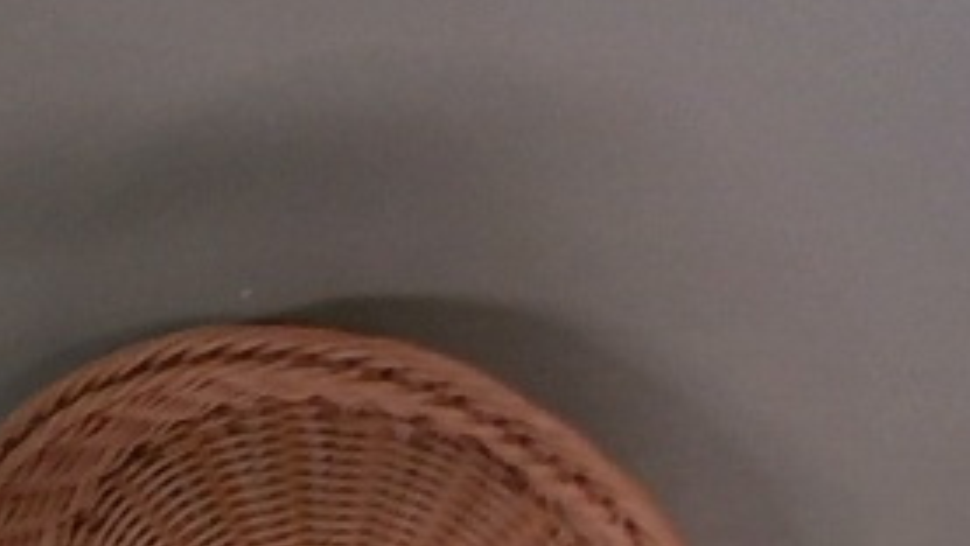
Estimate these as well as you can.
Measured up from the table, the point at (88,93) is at 0.000 m.
